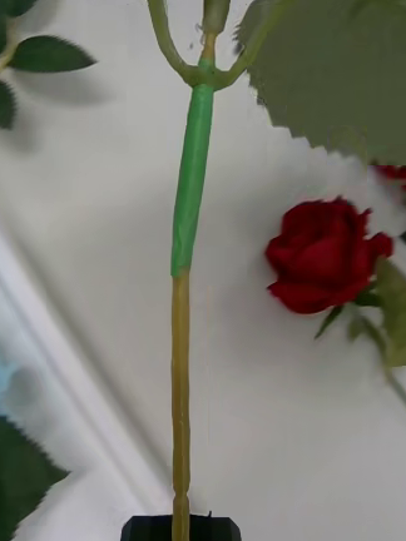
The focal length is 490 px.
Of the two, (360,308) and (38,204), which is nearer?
(38,204)

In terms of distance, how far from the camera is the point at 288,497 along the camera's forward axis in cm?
35.7

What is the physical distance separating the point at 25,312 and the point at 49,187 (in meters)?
0.085

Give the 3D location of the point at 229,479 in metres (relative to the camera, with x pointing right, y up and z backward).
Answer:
(0.019, -0.148, -0.344)

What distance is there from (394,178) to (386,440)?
0.687 ft

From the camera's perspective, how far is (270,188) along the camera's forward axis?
378 millimetres

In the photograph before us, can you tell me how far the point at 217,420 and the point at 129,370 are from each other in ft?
0.239

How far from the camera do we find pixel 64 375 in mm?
314

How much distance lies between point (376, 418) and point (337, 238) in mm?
160

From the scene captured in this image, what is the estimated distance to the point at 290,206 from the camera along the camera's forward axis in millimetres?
382

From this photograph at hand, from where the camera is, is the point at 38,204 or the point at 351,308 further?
the point at 351,308

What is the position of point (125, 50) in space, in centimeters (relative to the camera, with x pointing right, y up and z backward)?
(-5.5, 15.8, -35.3)

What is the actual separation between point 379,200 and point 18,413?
317mm

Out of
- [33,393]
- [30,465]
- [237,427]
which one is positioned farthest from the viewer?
[237,427]

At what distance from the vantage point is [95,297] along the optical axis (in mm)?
329

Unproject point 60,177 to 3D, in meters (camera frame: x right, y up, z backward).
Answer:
(-0.096, 0.063, -0.330)

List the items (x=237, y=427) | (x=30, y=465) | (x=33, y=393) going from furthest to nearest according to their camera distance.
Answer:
1. (x=237, y=427)
2. (x=33, y=393)
3. (x=30, y=465)

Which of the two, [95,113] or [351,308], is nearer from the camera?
[95,113]

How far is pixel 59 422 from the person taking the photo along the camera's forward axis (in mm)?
308

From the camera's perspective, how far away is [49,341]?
314mm

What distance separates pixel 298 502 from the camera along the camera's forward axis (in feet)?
1.177

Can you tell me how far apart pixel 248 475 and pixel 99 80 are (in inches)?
11.80

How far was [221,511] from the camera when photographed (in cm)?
34.0
